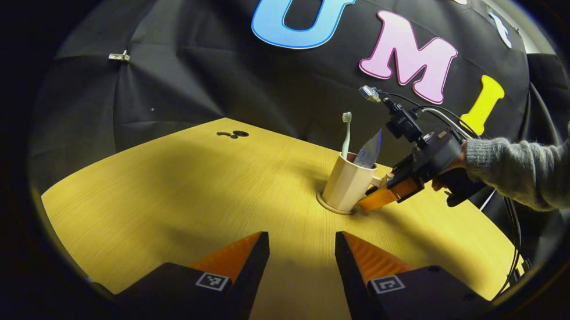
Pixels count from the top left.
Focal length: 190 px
Find the depth of the bare desk at pixel (178, 200). Reply in plain English. -> 9.8 in from the camera.
what is the distance from camera to the surface at (269, 142) minus the distance to the cup at pixel (346, 183)
Reply in plain English. -> Approximately 11.7 in.
Need depth of the surface at (238, 109) from the camera. Reply in plain English. -> Maybe 27.1 in.
